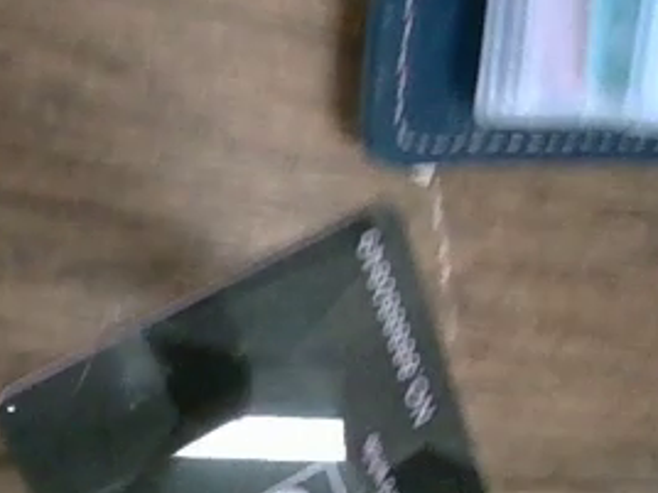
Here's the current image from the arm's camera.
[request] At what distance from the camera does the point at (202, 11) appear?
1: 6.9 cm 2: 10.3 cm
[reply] 2
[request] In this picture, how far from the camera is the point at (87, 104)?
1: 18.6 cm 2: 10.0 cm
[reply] 2
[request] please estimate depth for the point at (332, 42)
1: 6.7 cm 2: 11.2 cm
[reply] 2
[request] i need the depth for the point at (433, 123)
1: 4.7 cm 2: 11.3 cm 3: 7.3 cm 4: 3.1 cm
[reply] 2
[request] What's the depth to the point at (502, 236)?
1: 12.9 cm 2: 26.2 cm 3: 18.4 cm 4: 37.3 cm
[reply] 1
